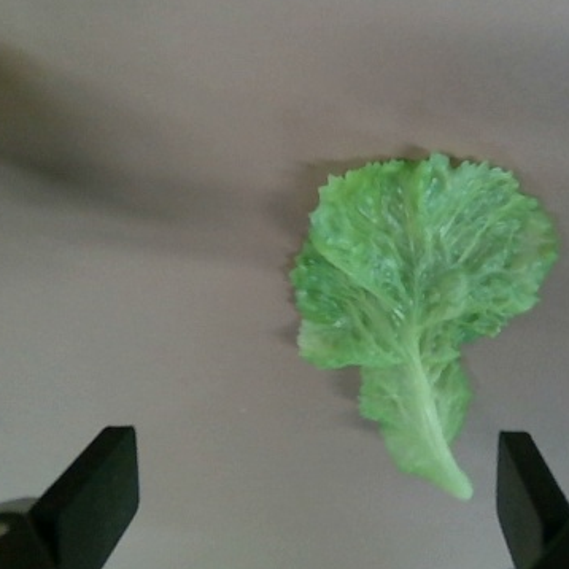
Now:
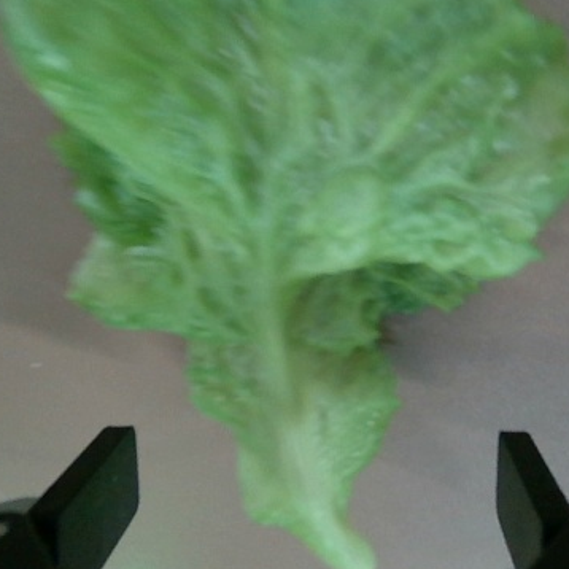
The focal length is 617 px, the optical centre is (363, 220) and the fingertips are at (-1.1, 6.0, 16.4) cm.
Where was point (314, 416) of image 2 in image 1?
[433, 404]
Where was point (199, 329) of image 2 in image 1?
[376, 361]
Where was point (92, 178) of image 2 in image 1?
[306, 291]
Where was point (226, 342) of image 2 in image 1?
[390, 366]
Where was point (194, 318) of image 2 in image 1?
[374, 355]
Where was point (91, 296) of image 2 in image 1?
[310, 353]
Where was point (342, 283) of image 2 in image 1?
[439, 328]
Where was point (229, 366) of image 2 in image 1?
[387, 381]
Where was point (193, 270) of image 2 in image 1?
[367, 331]
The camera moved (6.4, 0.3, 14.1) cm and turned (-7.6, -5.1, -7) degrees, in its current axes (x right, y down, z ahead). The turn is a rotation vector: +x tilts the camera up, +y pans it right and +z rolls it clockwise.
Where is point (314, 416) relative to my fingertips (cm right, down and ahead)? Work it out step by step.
Match in image 1: (433, 404)
Lens distortion: small
Without the rotation = (433, 404) rotated by (7.6, 5.1, 7) degrees = (468, 330)
Disparity in x = 468 - 314 = 154 px
Pixels from centre = 468 - 363 = 105 px
Depth = (focal length × move right - pixels from centre × move ahead) / disparity = (617 × 6.4 - 105 × 14.1) / 154 = (3948.8 - 1480.5) / 154 = 2468.3 / 154 = 16.0 cm
Right of the camera = (x - centre x) × depth / focal length = (314 - 363) × 16.0 / 617 = -1.3 cm
Down from the camera = (y - centre y) × depth / focal length = (416 - 220) × 16.0 / 617 = 5.1 cm
From the fingertips = (right, down, depth) - fingertips = (-1.3, 5.1, 16.0) - (-1.1, 6.0, 16.4) = (-0.2, -0.9, -0.4) cm
Between the fingers? yes
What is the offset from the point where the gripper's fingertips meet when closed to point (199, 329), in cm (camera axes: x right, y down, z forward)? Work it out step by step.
Match in image 1: (376, 361)
Lens distortion: small
Without the rotation = (376, 361) rotated by (7.6, 5.1, 7) degrees = (418, 281)
Disparity in x = 418 - 199 = 219 px
Pixels from centre = 418 - 363 = 55 px
Depth = (focal length × move right - pixels from centre × move ahead) / disparity = (617 × 6.4 - 55 × 14.1) / 219 = (3948.8 - 775.5) / 219 = 3173.3 / 219 = 14.5 cm
Right of the camera = (x - centre x) × depth / focal length = (199 - 363) × 14.5 / 617 = -3.9 cm
Down from the camera = (y - centre y) × depth / focal length = (329 - 220) × 14.5 / 617 = 2.6 cm
From the fingertips = (right, down, depth) - fingertips = (-3.9, 2.6, 14.5) - (-1.1, 6.0, 16.4) = (-2.8, -3.4, -1.9) cm
Between the fingers? no
